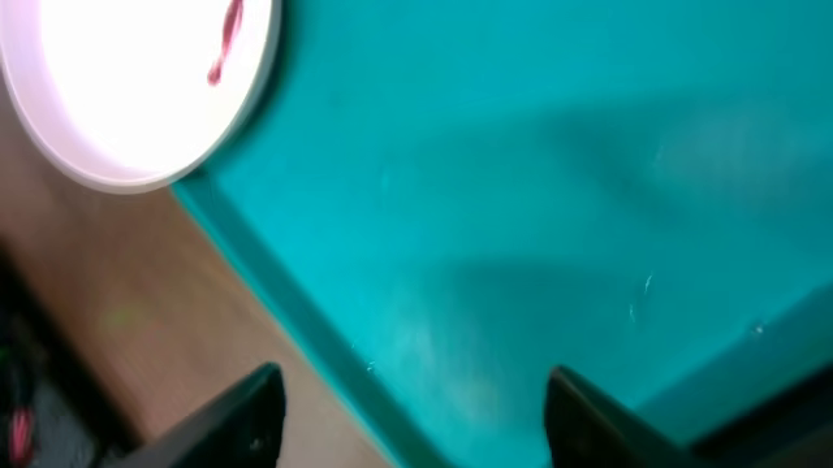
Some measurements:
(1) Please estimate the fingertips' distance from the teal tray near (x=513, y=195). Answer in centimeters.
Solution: 11.1 centimeters.
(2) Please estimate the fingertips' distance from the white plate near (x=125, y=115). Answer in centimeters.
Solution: 26.1 centimeters.
